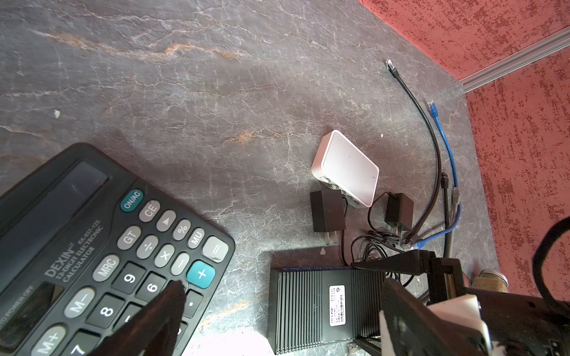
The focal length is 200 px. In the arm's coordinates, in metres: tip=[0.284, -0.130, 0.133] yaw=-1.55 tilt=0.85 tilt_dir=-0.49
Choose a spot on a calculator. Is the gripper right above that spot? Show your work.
Calculator: at (93, 234)
Where the gripper would land: (222, 263)
Error right in the picture ≈ -0.094 m
Error up in the picture ≈ 0.025 m
Picture right, in the arm's axes = (cos(yaw), sin(yaw)) = (cos(-1.55), sin(-1.55)) = (0.021, -1.000)
Picture up, in the arm's axes = (-sin(yaw), cos(yaw)) = (1.000, 0.021)
Move = error right × picture right + error up × picture up = -0.094 × (0.021, -1.000) + 0.025 × (1.000, 0.021) = (0.023, 0.095) m
New position = tip + move = (0.284, -0.130) + (0.023, 0.095) = (0.307, -0.035) m
Distance to move = √(0.023² + 0.095²) = 0.098 m
Lined up (within 0.02 m)? 0.098 ≥ 0.02, so no
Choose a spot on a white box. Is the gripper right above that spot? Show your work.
White box: at (347, 166)
Where the gripper would land: (222, 263)
Error right in the picture ≈ 0.162 m
Error up in the picture ≈ 0.110 m
Picture right, in the arm's axes = (cos(yaw), sin(yaw)) = (cos(-1.55), sin(-1.55)) = (0.021, -1.000)
Picture up, in the arm's axes = (-sin(yaw), cos(yaw)) = (1.000, 0.021)
Move = error right × picture right + error up × picture up = 0.162 × (0.021, -1.000) + 0.110 × (1.000, 0.021) = (0.113, -0.160) m
New position = tip + move = (0.284, -0.130) + (0.113, -0.160) = (0.397, -0.290) m
Distance to move = √(0.113² + (-0.160)²) = 0.196 m
Lined up (within 0.02 m)? 0.196 ≥ 0.02, so no
